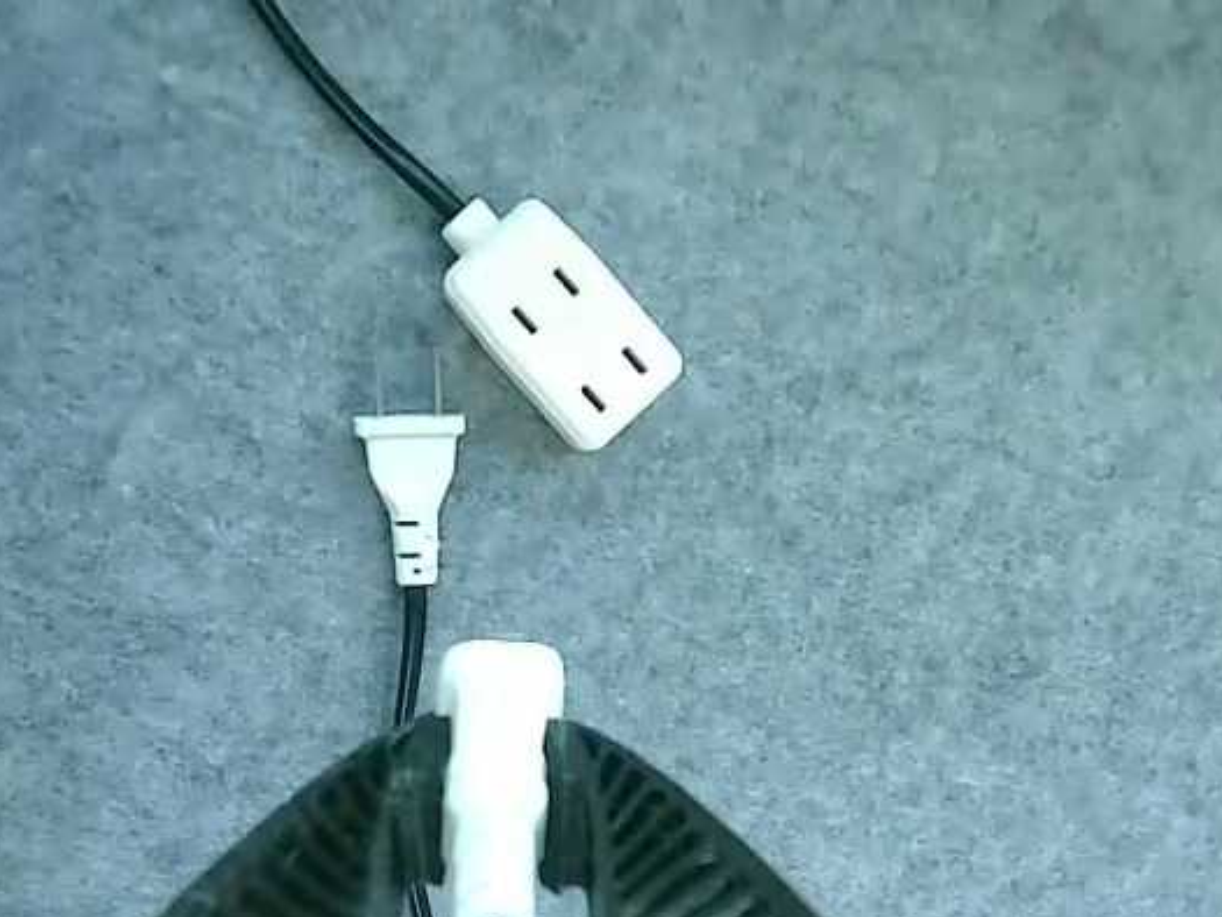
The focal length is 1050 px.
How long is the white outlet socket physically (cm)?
6 cm
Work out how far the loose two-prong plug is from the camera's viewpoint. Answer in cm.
23 cm
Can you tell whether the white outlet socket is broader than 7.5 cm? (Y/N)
N
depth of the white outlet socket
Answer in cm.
22 cm
